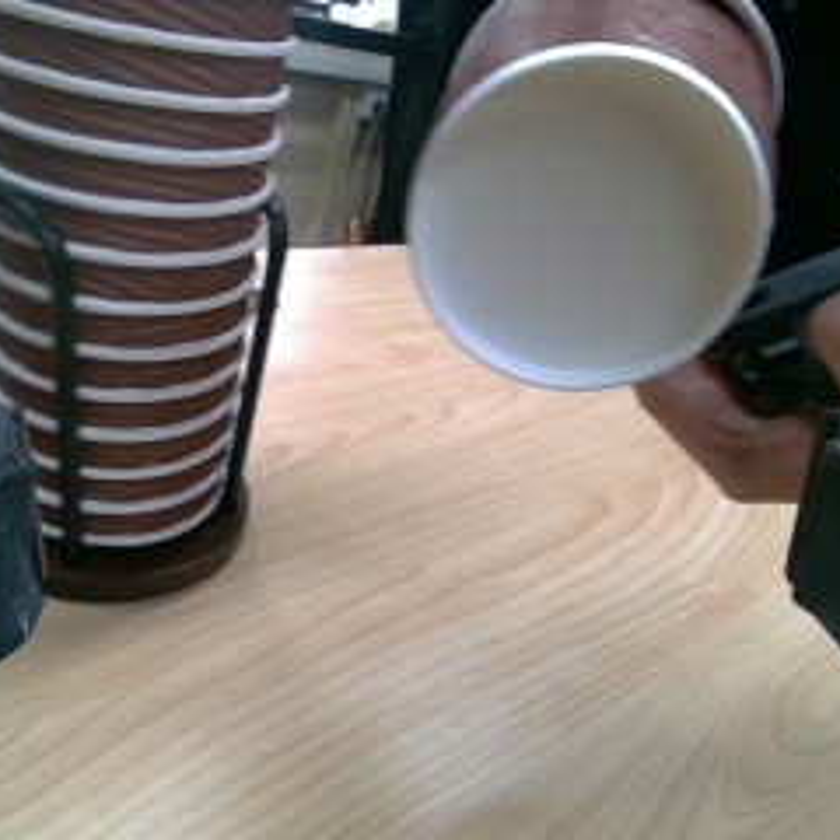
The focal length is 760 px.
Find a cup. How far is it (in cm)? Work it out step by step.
Position in the image: (589, 201)
Edges: (411, 194), (771, 194)
Apparent span = 771 − 411 = 360 px
True span ≈ 6.3 cm
Distance from the camera = focal length × true span ÷ apparent span = 760 × 6.3 ÷ 360 = 13.3 cm
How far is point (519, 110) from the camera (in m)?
0.13
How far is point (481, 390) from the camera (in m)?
0.47
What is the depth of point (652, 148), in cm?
13.3
